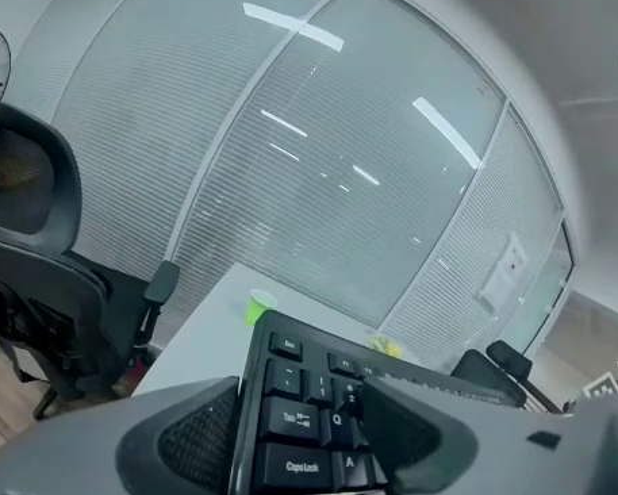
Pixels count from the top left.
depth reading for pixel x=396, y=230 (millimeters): 732
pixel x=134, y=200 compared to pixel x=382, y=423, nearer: pixel x=382, y=423
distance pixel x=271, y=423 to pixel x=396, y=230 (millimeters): 765
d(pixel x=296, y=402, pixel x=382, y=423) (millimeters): 37
